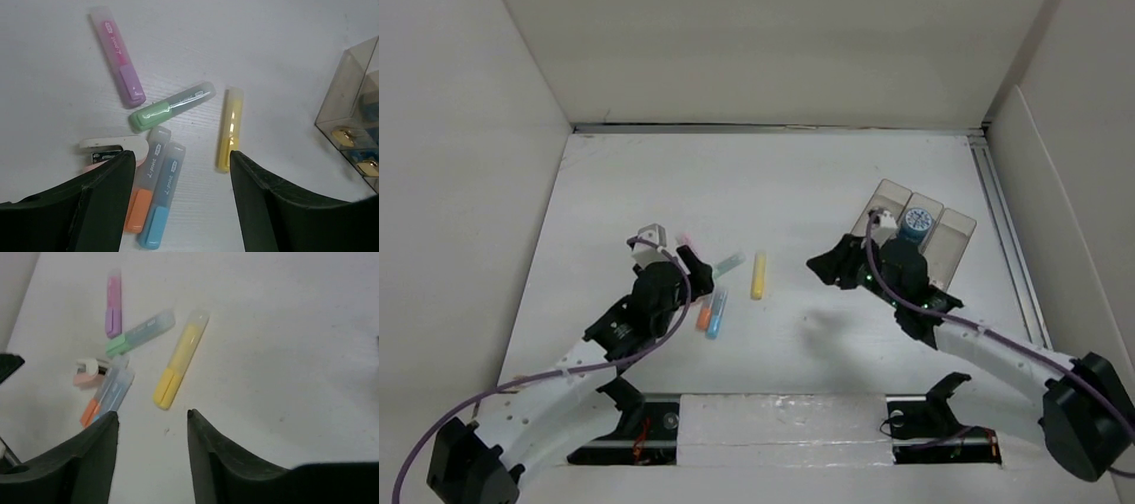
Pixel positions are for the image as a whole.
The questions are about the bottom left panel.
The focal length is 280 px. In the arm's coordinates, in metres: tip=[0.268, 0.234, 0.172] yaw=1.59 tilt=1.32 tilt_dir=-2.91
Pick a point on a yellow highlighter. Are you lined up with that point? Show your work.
Yellow highlighter: pixel (180, 358)
Spot straight below the gripper: (258, 444)
Error right in the image ≈ -0.069 m
Error up in the image ≈ 0.100 m
Image right, in the arm's axes = (cos(yaw), sin(yaw)) = (cos(1.59), sin(1.59)) = (-0.019, 1.000)
Image up, in the arm's axes = (-sin(yaw), cos(yaw)) = (-1.000, -0.019)
Move = error right × image right + error up × image up = -0.069 × (-0.019, 1.000) + 0.100 × (-1.000, -0.019) = (-0.099, -0.071) m
New position = tip + move = (0.268, 0.234) + (-0.099, -0.071) = (0.169, 0.163) m
Length of the move = √((-0.099)² + (-0.071)²) = 0.122 m
Lined up (within 0.02 m)? 0.122 ≥ 0.02, so no
